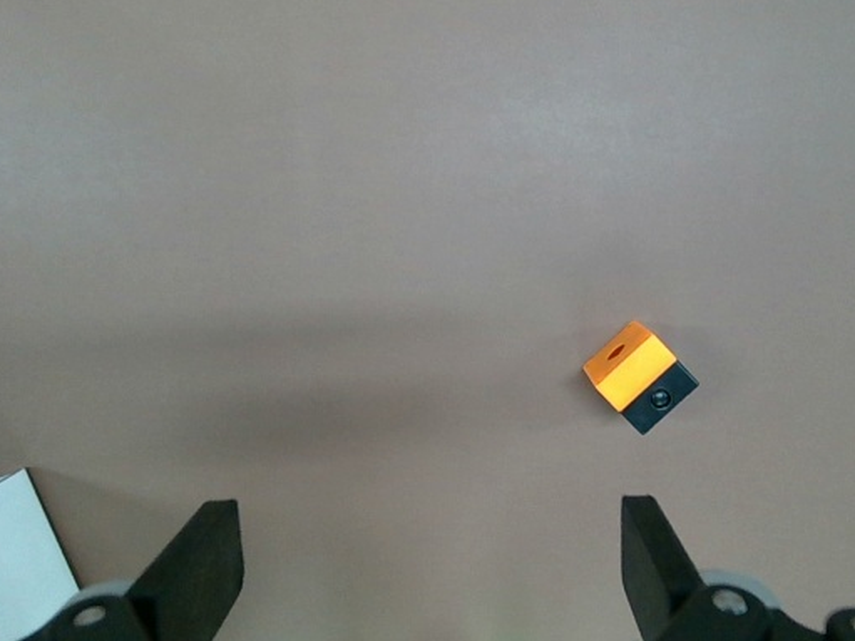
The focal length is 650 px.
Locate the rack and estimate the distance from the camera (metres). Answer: I don't see a rack.
Point to the orange cube. Answer: (x=629, y=365)
